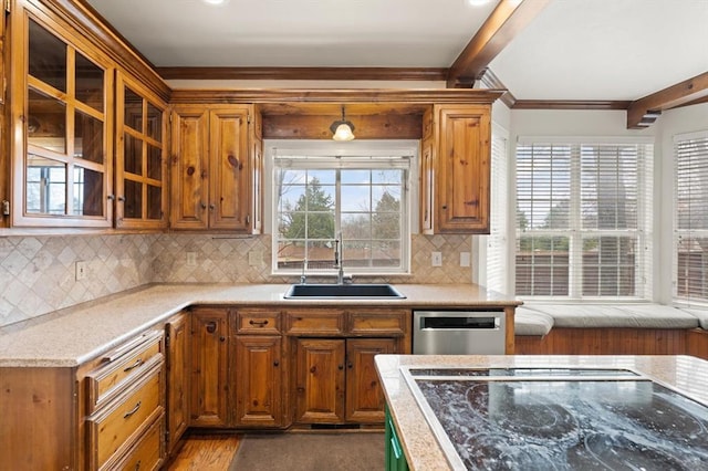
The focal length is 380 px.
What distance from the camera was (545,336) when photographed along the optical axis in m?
3.36

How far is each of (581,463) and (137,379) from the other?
1.78 metres

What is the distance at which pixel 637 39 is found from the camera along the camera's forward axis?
8.88ft

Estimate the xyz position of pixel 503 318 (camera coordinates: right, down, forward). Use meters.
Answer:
(0.97, 0.54, 2.47)

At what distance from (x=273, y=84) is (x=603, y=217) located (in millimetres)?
3399

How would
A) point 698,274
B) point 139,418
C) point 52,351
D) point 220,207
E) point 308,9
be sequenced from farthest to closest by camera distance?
1. point 698,274
2. point 220,207
3. point 308,9
4. point 139,418
5. point 52,351

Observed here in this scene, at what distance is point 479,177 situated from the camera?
9.18ft

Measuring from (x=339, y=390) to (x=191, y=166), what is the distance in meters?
1.88

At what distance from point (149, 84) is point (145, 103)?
0.44 feet

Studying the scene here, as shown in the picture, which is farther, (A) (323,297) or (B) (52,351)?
(A) (323,297)

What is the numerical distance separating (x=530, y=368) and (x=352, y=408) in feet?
4.88

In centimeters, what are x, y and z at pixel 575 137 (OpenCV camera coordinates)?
(219, -97, 378)

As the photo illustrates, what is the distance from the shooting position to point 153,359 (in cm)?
193

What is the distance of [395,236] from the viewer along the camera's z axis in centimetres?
332

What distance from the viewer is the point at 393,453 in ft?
3.77

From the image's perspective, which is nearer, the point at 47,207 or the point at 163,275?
the point at 47,207

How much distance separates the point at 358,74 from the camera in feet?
10.3

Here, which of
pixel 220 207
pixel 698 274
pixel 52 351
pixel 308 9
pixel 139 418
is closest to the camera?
pixel 52 351

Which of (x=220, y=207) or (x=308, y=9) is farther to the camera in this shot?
(x=220, y=207)

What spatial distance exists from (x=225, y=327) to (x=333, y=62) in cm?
215

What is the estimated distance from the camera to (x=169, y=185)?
277 centimetres

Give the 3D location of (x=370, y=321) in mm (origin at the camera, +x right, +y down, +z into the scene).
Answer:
(104, 556, 2482)

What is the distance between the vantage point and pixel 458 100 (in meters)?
2.80
